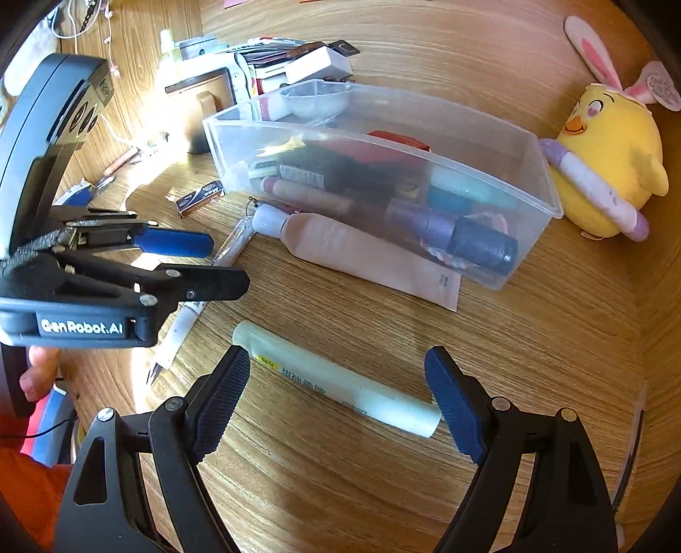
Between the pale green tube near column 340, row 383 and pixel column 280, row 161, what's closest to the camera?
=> The pale green tube near column 340, row 383 is the nearer one.
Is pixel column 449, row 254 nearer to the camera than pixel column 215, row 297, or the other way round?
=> The closer one is pixel column 215, row 297.
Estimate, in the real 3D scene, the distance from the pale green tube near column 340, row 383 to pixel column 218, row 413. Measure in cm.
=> Best guess: 5.5 centimeters.
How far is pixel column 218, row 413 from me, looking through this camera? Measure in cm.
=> It's 7.5 centimeters away.
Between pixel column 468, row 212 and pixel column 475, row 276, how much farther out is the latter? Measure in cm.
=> Close to 2.9 centimeters.
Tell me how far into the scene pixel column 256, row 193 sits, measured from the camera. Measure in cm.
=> Pixel column 256, row 193 sits about 21.8 centimeters away.
